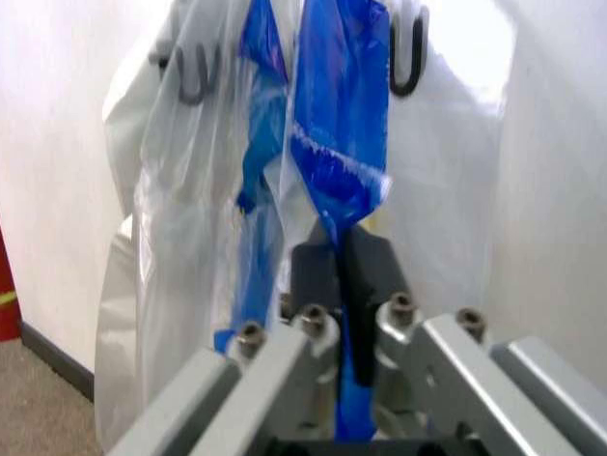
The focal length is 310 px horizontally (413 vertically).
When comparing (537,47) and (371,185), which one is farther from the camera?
(537,47)

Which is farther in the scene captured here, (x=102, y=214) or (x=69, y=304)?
(x=69, y=304)

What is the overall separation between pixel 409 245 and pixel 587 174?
0.386ft

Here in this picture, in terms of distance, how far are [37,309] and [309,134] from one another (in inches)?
32.32

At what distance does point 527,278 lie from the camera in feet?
0.709

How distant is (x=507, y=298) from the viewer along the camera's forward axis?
22.4 centimetres

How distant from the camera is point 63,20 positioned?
420 millimetres

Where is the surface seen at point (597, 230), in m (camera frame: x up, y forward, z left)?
(-0.001, 0.194, -0.183)

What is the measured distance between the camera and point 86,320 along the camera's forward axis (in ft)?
1.835

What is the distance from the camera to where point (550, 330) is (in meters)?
0.216

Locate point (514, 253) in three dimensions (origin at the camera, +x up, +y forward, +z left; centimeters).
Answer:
(-1.3, 21.7, -14.7)

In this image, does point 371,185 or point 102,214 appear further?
point 102,214

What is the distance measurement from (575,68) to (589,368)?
5.80 inches

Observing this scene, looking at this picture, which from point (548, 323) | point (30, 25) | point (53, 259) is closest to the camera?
point (548, 323)

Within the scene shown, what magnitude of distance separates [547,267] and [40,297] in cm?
84.9

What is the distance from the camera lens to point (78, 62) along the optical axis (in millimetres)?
421

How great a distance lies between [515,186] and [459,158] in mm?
89

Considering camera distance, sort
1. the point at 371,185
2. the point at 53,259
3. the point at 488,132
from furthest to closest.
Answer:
the point at 53,259, the point at 488,132, the point at 371,185

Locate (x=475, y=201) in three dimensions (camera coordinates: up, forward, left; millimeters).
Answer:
(9, 149, -82)

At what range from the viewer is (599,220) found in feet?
0.632

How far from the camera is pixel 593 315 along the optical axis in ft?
0.665

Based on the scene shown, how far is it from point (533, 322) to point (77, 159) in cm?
58.0

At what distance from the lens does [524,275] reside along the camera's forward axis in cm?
21.7
